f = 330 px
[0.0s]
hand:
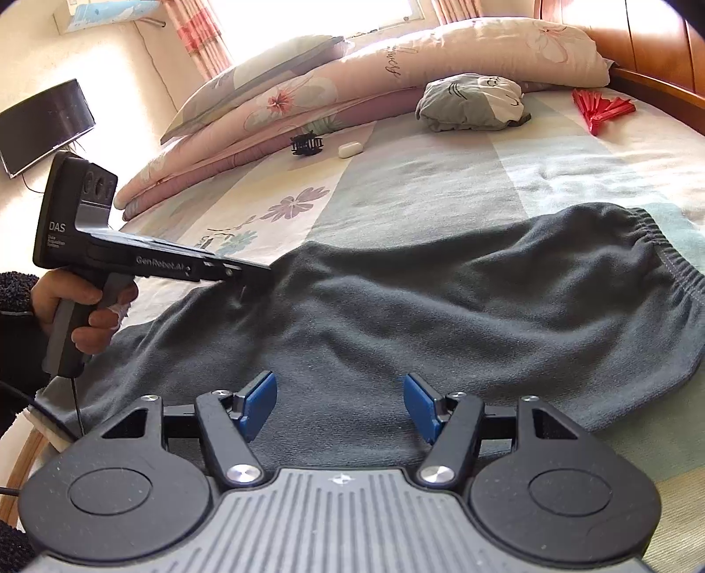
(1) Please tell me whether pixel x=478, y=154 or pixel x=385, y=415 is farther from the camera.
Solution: Pixel x=478, y=154.
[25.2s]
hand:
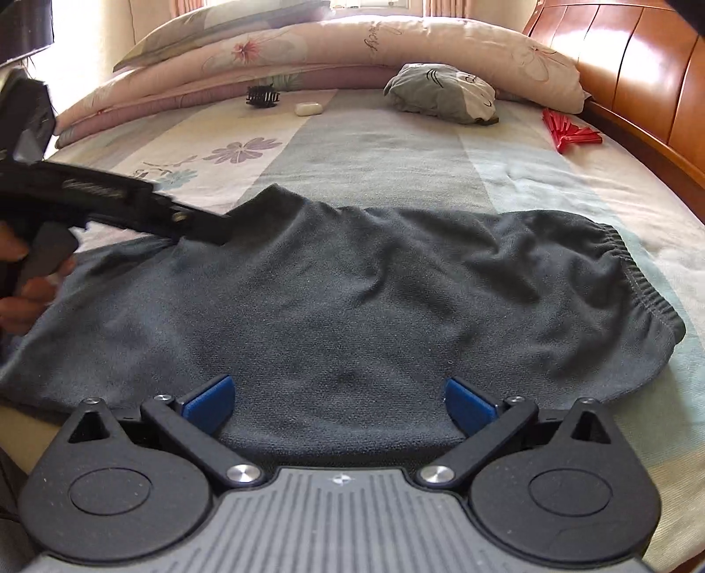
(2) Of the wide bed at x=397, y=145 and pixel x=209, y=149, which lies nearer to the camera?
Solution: The wide bed at x=397, y=145.
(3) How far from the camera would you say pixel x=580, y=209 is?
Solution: Around 27.5 centimeters.
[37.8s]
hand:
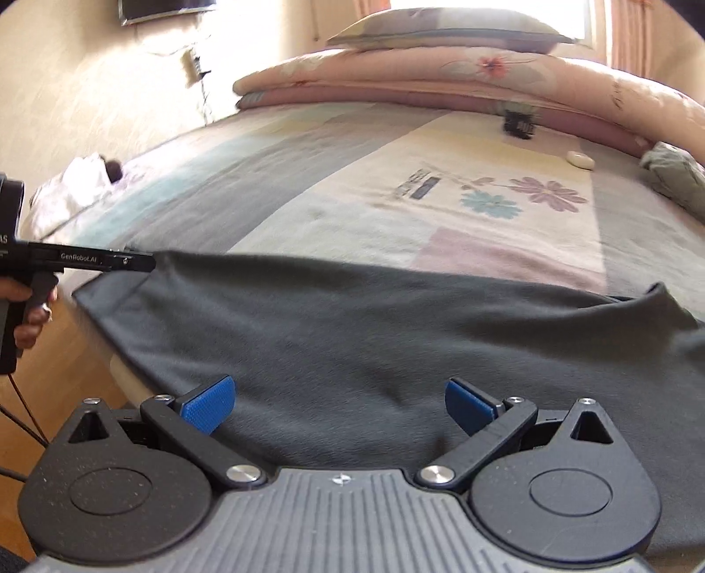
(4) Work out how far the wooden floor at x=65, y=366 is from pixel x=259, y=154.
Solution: Around 102.7 centimeters.
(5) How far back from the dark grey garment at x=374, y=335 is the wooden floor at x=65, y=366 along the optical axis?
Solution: Around 65.9 centimeters.
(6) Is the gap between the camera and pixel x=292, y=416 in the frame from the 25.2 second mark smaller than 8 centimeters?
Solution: No.
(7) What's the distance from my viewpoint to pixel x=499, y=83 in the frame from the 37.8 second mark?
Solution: Around 60.7 centimeters.
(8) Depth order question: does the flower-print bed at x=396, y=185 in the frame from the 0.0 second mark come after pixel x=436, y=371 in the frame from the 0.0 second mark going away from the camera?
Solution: Yes.
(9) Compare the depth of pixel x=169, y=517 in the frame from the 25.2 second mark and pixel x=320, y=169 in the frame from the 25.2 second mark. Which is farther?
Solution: Pixel x=320, y=169 in the frame from the 25.2 second mark.
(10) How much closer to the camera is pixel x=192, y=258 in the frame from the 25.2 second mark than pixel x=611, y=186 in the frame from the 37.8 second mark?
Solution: 14.5 centimeters.
